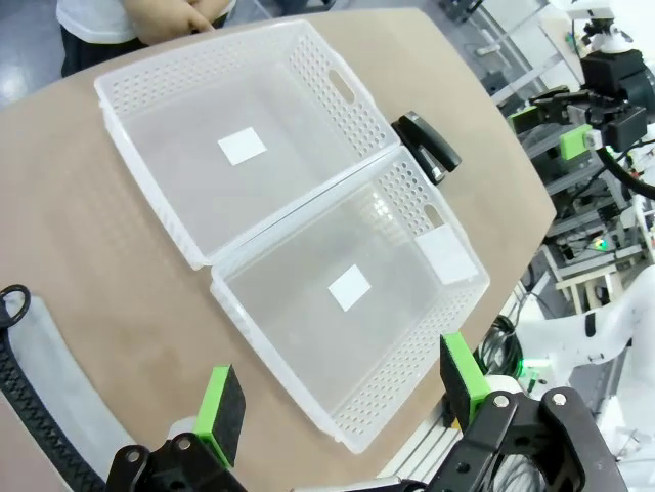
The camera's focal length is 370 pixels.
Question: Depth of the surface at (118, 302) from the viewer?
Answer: It's about 30.7cm away.

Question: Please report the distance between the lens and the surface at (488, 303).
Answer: Estimated at 55.7cm.

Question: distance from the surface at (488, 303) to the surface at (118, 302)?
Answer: roughly 51.9cm

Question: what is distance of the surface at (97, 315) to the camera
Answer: Maybe 29.4cm.

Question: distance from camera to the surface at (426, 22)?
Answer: Roughly 73.4cm from the viewpoint.

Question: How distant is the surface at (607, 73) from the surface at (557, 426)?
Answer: Looks like 35.7cm.

